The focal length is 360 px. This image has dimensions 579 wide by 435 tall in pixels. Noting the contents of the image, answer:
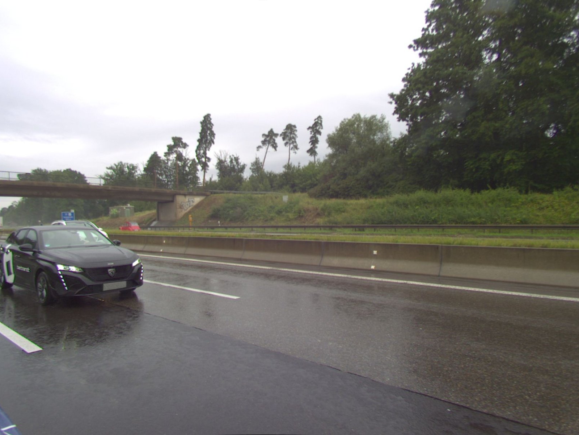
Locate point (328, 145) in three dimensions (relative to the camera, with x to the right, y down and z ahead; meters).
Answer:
(6.33, -11.52, 60.55)

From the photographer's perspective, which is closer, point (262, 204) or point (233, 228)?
point (233, 228)

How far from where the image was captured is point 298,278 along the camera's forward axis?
12036 millimetres

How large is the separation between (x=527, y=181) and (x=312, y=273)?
44578mm

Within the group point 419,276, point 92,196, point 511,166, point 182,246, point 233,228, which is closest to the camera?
point 419,276

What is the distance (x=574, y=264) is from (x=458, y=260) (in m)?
2.18

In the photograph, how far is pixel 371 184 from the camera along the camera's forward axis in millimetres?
49308

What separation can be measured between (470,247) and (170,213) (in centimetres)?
5582

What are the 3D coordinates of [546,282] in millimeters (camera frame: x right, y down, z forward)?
(5371, 1321, 7962)

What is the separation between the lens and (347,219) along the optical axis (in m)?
40.4

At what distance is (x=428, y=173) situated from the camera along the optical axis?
4430cm

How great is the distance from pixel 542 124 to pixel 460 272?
34.8 m

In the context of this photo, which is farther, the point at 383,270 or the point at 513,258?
the point at 383,270

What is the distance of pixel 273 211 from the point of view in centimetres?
4855

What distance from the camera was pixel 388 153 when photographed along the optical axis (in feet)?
173

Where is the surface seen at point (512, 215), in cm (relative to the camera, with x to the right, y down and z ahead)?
(1836, -12, 3114)

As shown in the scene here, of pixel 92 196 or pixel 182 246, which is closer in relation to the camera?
pixel 182 246

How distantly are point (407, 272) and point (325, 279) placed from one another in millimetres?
2653

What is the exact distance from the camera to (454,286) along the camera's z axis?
9.03 m

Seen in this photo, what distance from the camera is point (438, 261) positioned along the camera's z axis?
942 centimetres

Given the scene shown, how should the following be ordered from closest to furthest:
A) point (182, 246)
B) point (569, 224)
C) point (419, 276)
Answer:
point (419, 276) → point (182, 246) → point (569, 224)

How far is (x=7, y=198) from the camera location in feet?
142

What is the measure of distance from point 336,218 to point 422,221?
9.85 metres
